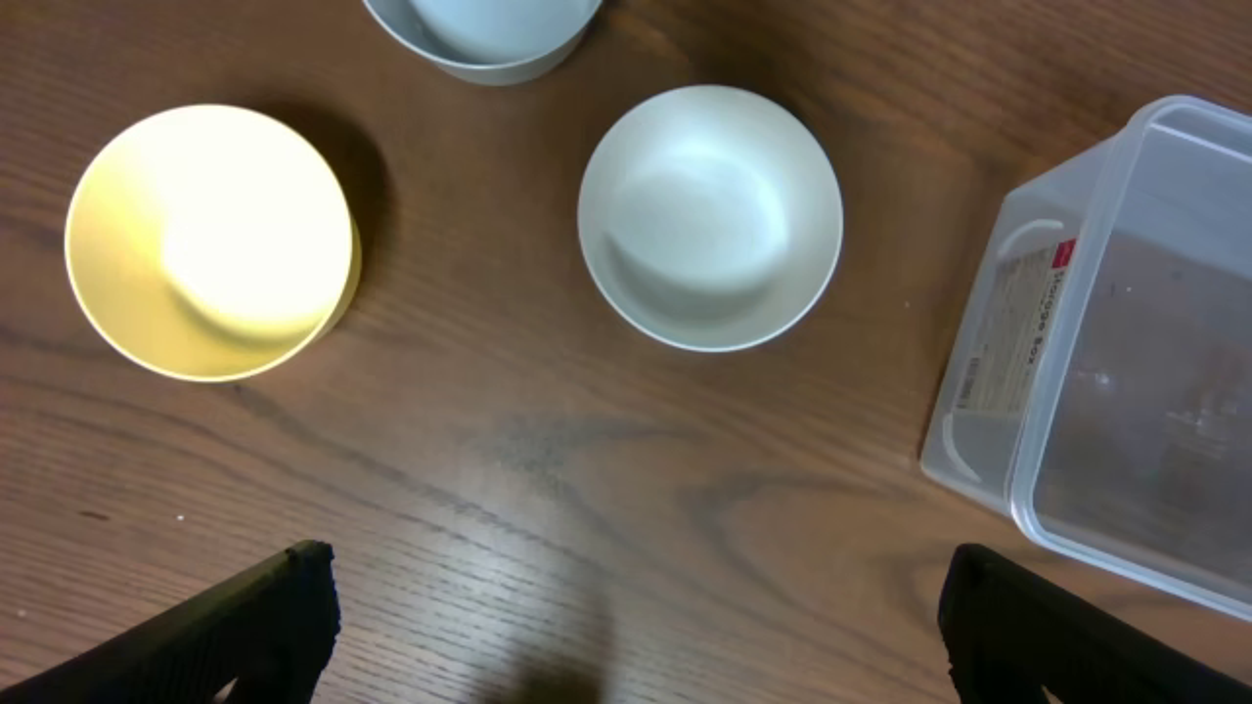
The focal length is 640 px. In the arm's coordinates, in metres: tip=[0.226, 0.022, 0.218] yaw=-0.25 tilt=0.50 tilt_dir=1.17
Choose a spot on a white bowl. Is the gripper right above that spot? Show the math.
White bowl: at (711, 204)
Spot straight below the gripper: (591, 438)
Error right in the picture ≈ 0.060 m
Error up in the picture ≈ 0.121 m
Picture right, in the arm's axes = (cos(yaw), sin(yaw)) = (cos(-0.25), sin(-0.25)) = (0.969, -0.247)
Picture up, in the arm's axes = (-sin(yaw), cos(yaw)) = (0.247, 0.969)
Move = error right × picture right + error up × picture up = 0.060 × (0.969, -0.247) + 0.121 × (0.247, 0.969) = (0.088, 0.102) m
New position = tip + move = (0.226, 0.022) + (0.088, 0.102) = (0.314, 0.124) m
Length of the move = √(0.088² + 0.102²) = 0.135 m
Lined up (within 0.02 m)? 0.135 ≥ 0.02, so no
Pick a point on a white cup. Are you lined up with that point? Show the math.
White cup: at (497, 42)
Spot straight below the gripper: (591, 438)
Error right in the picture ≈ -0.051 m
Error up in the picture ≈ 0.203 m
Picture right, in the arm's axes = (cos(yaw), sin(yaw)) = (cos(-0.25), sin(-0.25)) = (0.969, -0.247)
Picture up, in the arm's axes = (-sin(yaw), cos(yaw)) = (0.247, 0.969)
Move = error right × picture right + error up × picture up = -0.051 × (0.969, -0.247) + 0.203 × (0.247, 0.969) = (0.001, 0.209) m
New position = tip + move = (0.226, 0.022) + (0.001, 0.209) = (0.227, 0.231) m
Length of the move = √(0.001² + 0.209²) = 0.209 m
Lined up (within 0.02 m)? 0.209 ≥ 0.02, so no
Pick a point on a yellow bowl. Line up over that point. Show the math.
Yellow bowl: at (210, 233)
Spot straight below the gripper: (591, 438)
Error right in the picture ≈ -0.189 m
Error up in the picture ≈ 0.100 m
Picture right, in the arm's axes = (cos(yaw), sin(yaw)) = (cos(-0.25), sin(-0.25)) = (0.969, -0.247)
Picture up, in the arm's axes = (-sin(yaw), cos(yaw)) = (0.247, 0.969)
Move = error right × picture right + error up × picture up = -0.189 × (0.969, -0.247) + 0.100 × (0.247, 0.969) = (-0.158, 0.144) m
New position = tip + move = (0.226, 0.022) + (-0.158, 0.144) = (0.068, 0.166) m
Length of the move = √((-0.158)² + 0.144²) = 0.214 m
Lined up before the move (within 0.02 m)? 0.214 ≥ 0.02, so no
